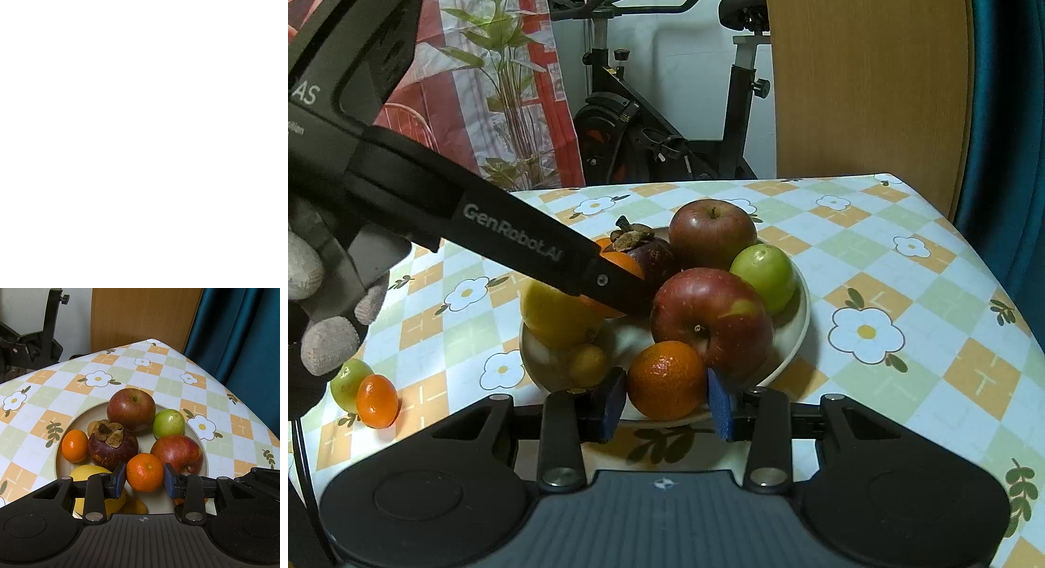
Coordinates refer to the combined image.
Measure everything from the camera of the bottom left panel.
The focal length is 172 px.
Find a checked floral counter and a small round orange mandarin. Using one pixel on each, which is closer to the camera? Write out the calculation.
Checked floral counter: pixel (34, 413), depth ≈ 24.3 cm
Small round orange mandarin: pixel (145, 472), depth ≈ 13.9 cm
Depths: 13.9 < 24.3
Closer to the camera: small round orange mandarin
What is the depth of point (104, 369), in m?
0.341
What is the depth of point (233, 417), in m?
0.313
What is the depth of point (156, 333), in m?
0.469
